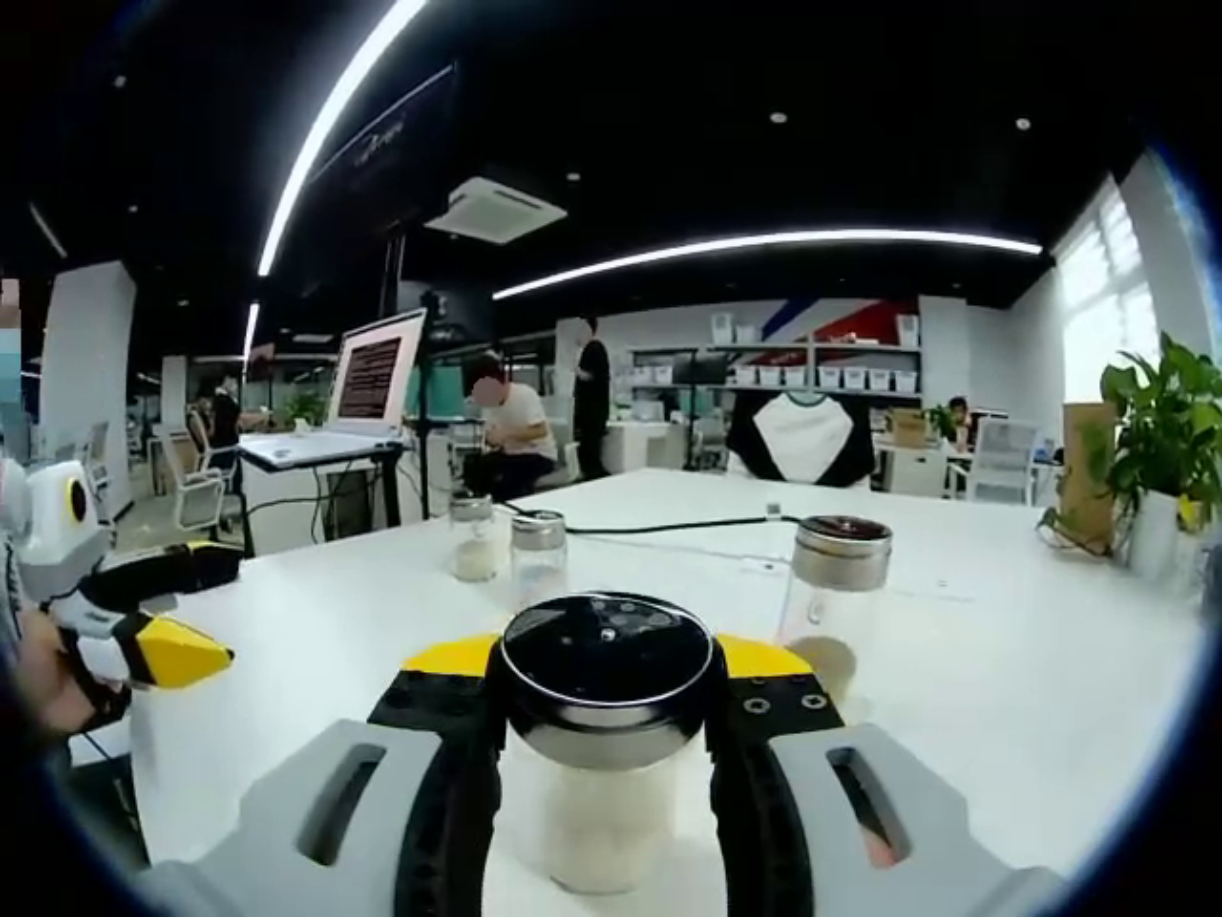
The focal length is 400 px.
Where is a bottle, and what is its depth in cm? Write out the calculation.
Location: (537, 545)
Opposite edges: (512, 560), (566, 560)
Size in the image = 566 - 512 = 54 px
Actual size: about 4.3 cm
Distance from the camera = focal length * actual size / size in the image = 400 * 4.3 / 54 = 31.9 cm
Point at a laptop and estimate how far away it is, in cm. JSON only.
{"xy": [375, 363], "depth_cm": 69.2}
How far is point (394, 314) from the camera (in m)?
0.749
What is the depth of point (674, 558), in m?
0.466
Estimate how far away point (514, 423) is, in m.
2.236
